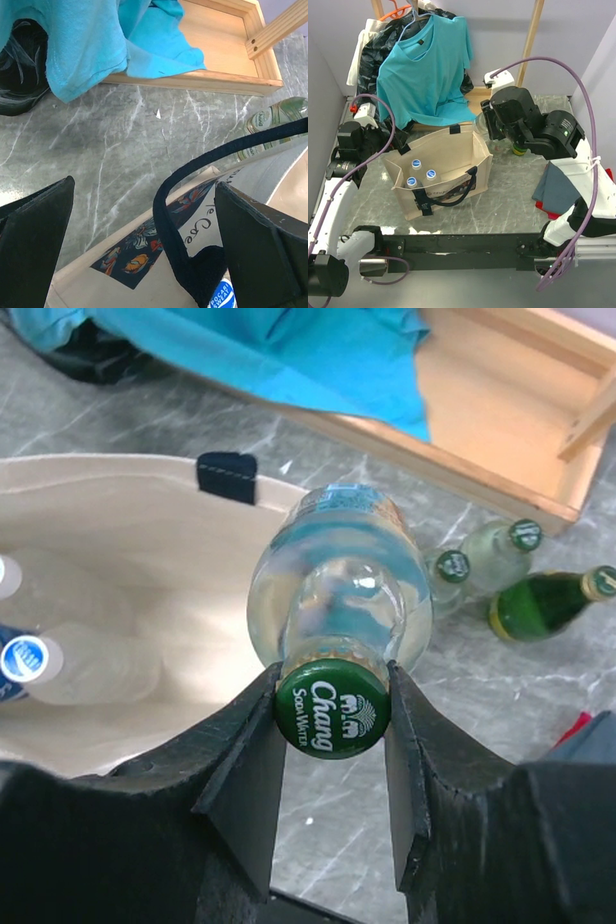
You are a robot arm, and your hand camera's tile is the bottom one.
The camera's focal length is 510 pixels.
From the camera's viewpoint, the closer of the spot at pixel 89,680 and the spot at pixel 233,398 is the spot at pixel 89,680.
A string stretched from the spot at pixel 89,680 to the spot at pixel 176,484 would measure 16 centimetres.
Of the spot at pixel 411,645 and the spot at pixel 176,484, the one with the larger depth is the spot at pixel 176,484.
The depth of the spot at pixel 131,651 is 47 centimetres.
Along the camera's viewing axis, the spot at pixel 225,457 is 31 centimetres out.
